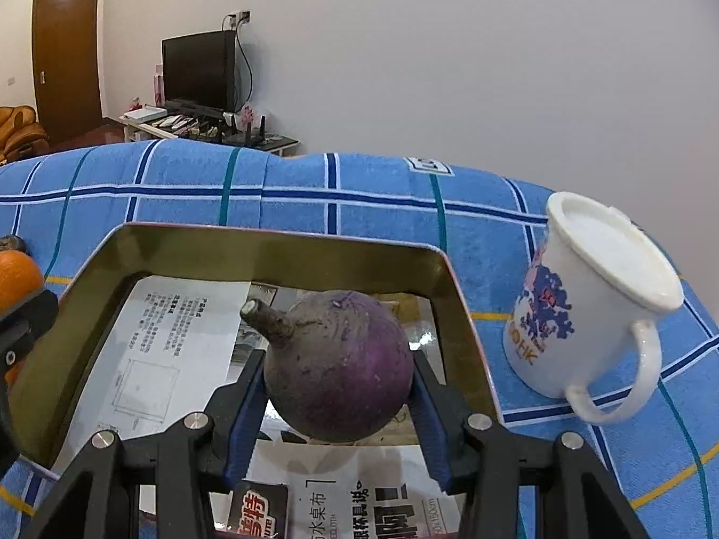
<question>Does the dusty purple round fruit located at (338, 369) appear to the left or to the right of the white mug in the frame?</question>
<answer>left</answer>
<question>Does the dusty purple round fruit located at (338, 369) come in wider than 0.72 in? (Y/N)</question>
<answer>Y</answer>
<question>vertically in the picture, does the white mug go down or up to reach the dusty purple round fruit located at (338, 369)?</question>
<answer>down</answer>
